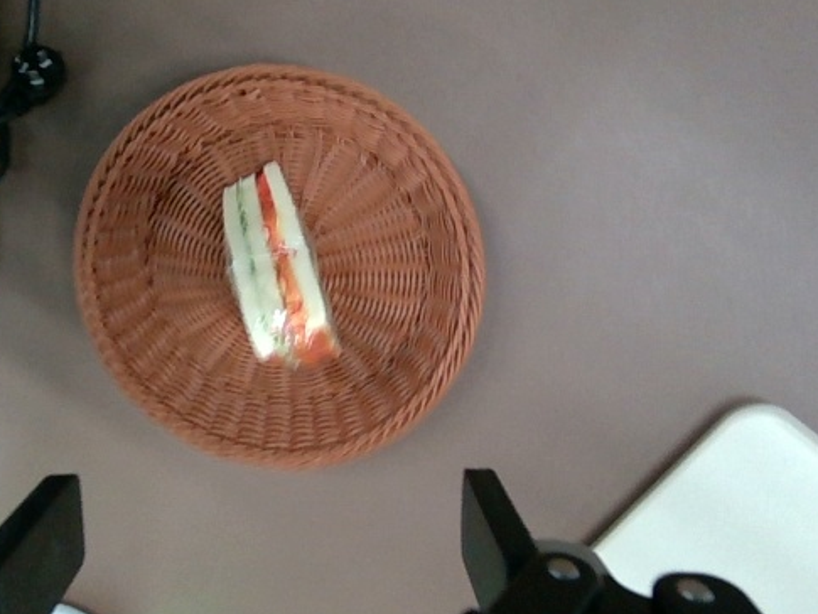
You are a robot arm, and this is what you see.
If the camera turned toward the sandwich and badly overshot, from which edge of the view would the sandwich leave, left or right?
Right.

Would turning the camera left reduce the error in centring the sandwich?
Yes.

